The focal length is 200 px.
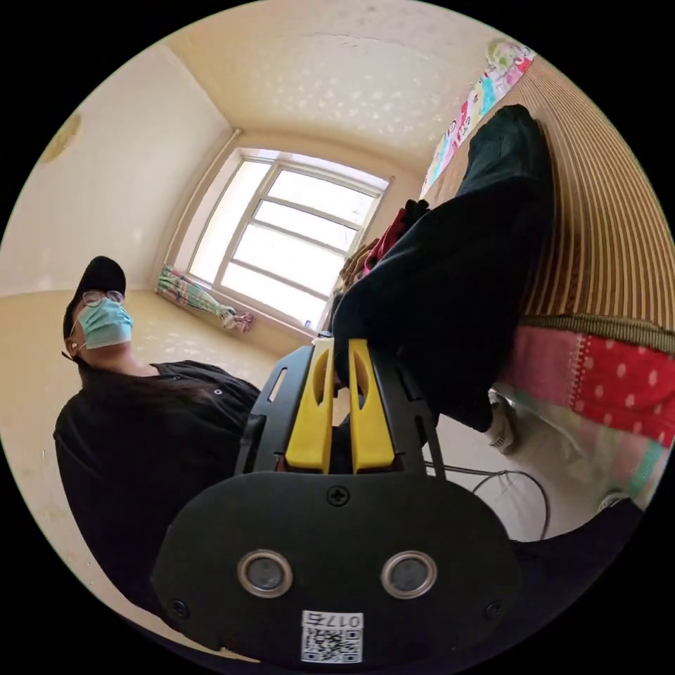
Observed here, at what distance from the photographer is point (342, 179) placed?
65.28 inches

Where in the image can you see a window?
[295,239]

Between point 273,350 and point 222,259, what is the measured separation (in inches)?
49.00

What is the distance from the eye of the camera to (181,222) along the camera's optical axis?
1601 millimetres

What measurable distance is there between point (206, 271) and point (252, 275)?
2.264 feet

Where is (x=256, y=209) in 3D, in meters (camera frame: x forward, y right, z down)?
(1.821, -0.932, -1.545)

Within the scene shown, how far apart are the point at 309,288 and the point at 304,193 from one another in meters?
1.091

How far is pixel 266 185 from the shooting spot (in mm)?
1751

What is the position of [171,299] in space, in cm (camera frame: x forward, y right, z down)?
(175.3, -193.3, -52.4)

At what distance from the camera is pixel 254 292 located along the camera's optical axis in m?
1.990

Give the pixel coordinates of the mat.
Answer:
(605,232)

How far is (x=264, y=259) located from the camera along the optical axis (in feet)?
6.305

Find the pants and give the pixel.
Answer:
(450,281)

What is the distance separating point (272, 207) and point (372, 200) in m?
1.092

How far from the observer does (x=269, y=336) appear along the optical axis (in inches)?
75.29

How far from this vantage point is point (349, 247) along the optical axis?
1838 millimetres

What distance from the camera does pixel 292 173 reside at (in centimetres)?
171.2
